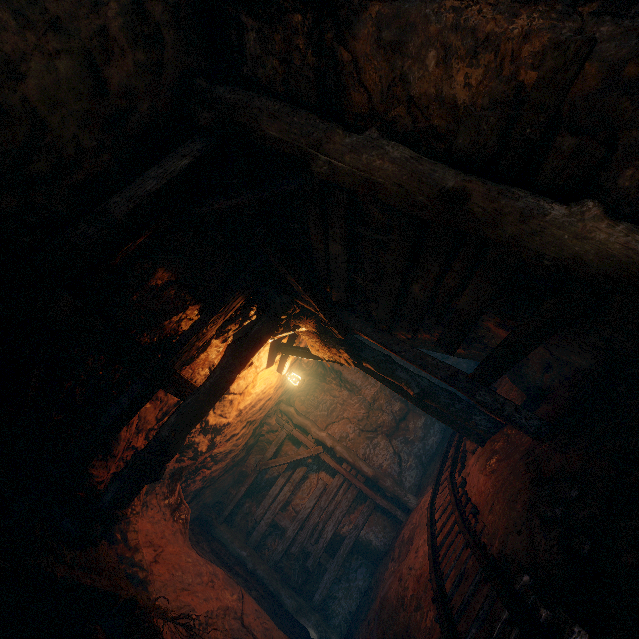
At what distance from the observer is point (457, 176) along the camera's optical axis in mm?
1926

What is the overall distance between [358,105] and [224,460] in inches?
319

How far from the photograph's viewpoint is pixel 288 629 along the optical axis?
716cm

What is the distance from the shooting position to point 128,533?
14.7ft

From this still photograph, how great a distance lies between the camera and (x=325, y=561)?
26.5ft

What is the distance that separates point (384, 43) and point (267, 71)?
1.18 meters

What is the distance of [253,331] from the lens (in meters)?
4.77

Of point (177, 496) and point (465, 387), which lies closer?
point (465, 387)

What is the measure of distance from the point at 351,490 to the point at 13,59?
9.66 meters

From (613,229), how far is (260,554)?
32.9 feet

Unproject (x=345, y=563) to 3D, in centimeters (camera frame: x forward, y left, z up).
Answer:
(847, -70, -647)

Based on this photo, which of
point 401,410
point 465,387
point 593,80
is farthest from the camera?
point 401,410

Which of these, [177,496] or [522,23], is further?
[177,496]

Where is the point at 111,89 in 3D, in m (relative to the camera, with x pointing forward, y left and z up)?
(2.44, 1.59, 1.76)

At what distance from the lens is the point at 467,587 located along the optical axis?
3287 millimetres

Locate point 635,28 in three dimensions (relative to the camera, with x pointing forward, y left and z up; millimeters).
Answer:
(1600, -1582, 1457)

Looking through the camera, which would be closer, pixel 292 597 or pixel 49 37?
pixel 49 37

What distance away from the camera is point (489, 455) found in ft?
16.3

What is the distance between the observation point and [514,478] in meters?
3.50

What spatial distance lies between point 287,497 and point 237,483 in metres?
1.76

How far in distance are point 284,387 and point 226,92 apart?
761cm

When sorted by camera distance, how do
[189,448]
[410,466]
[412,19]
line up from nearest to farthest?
[412,19] < [189,448] < [410,466]

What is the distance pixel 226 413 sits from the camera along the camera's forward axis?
668 cm
